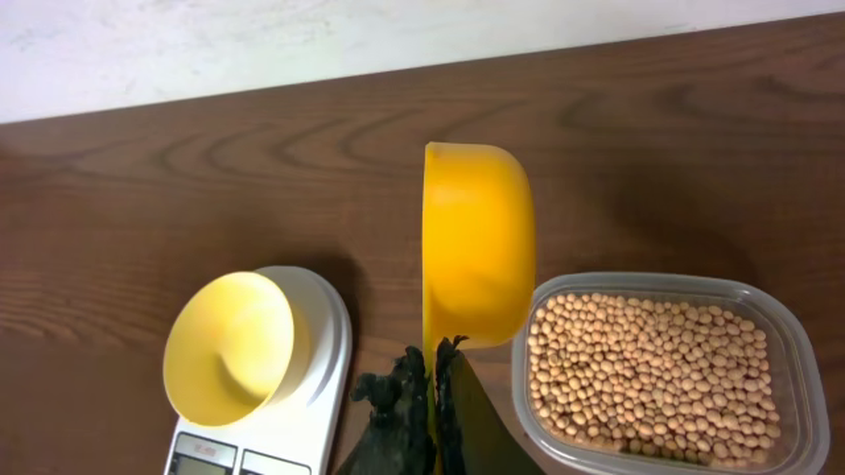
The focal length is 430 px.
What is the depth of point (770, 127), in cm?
36.6
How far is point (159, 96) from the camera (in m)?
0.620
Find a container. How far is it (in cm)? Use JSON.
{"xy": [799, 450], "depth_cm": 22.0}
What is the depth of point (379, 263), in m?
0.414
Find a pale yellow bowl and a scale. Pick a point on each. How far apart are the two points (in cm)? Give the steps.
Pale yellow bowl: pixel (235, 351), depth ≈ 37.5 cm
Scale: pixel (277, 442), depth ≈ 34.9 cm
Difference in the image plane ≈ 8.2 cm
Depth difference = 37.5 − 34.9 = 2.6 cm
Total distance = √(difference in the image plane² + depth difference²) = √(8.2² + 2.6²) = 8.6 cm
